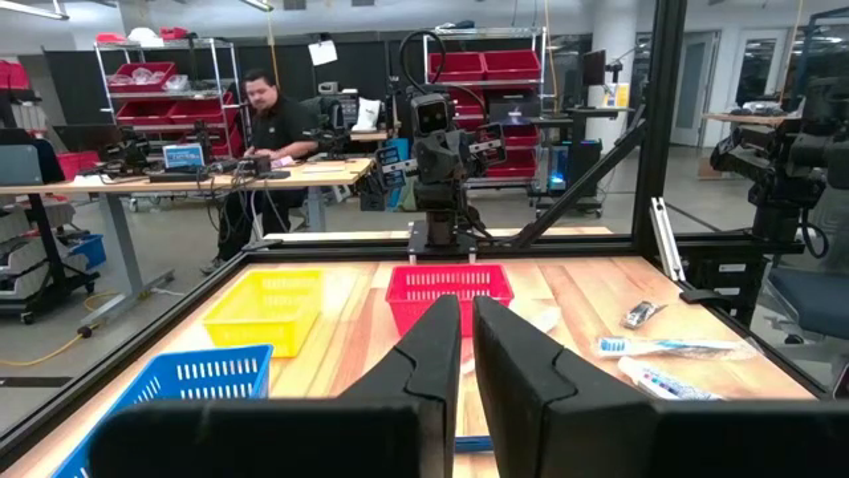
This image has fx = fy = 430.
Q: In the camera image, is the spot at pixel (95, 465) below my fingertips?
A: yes
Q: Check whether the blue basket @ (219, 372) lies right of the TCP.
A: no
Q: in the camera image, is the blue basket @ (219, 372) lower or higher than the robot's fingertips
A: lower
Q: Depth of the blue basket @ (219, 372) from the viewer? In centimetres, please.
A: 38.8
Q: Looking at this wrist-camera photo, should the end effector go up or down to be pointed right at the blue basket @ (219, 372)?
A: down
